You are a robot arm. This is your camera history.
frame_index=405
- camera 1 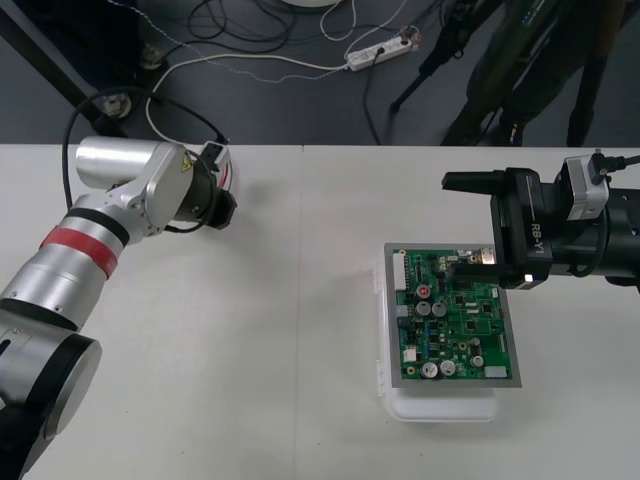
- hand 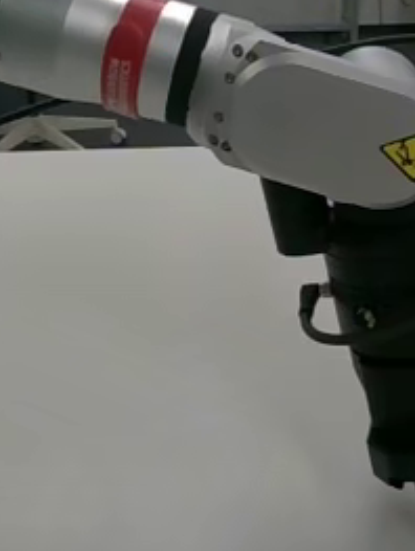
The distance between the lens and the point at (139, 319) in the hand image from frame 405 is 30.1 inches.
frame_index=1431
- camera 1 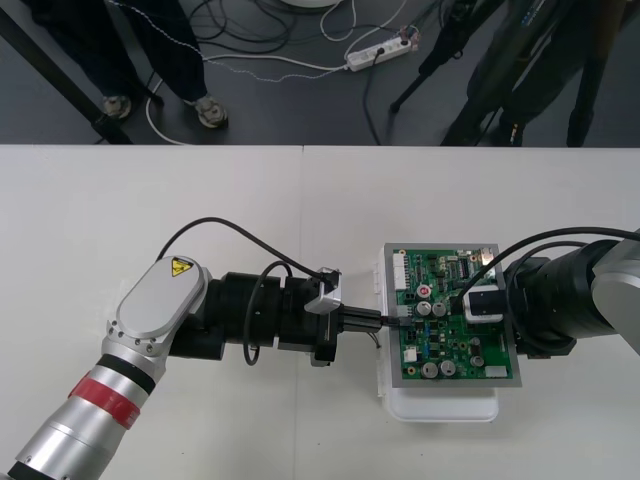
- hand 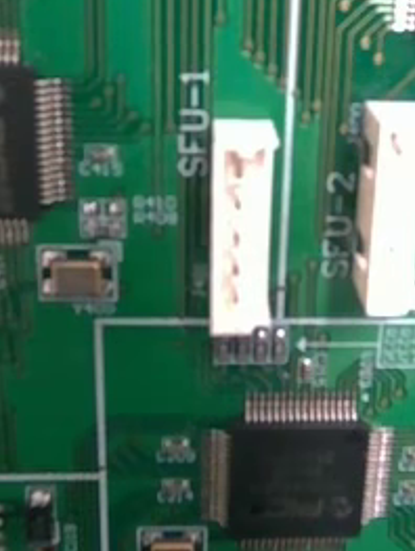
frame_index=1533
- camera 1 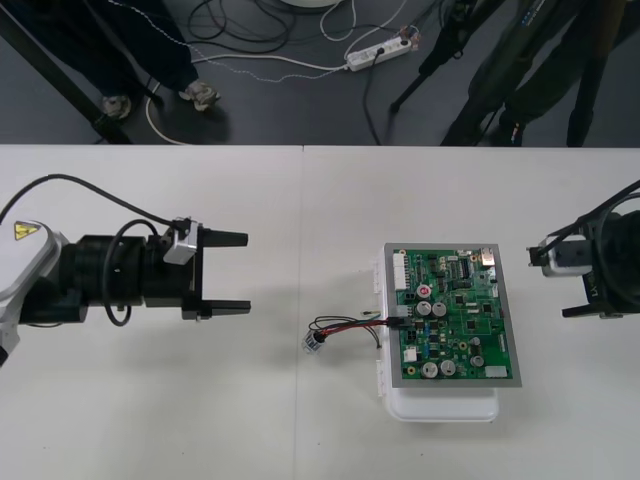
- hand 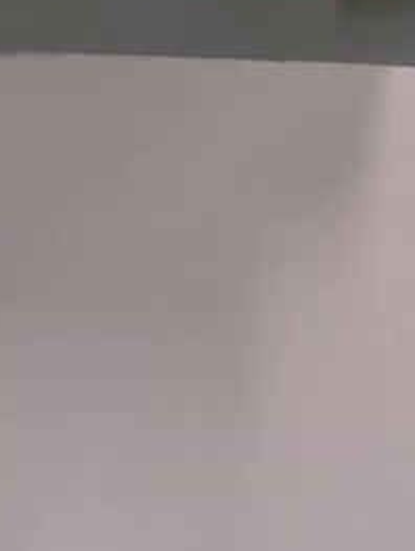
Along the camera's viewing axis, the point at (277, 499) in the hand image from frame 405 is 21.7 inches out.
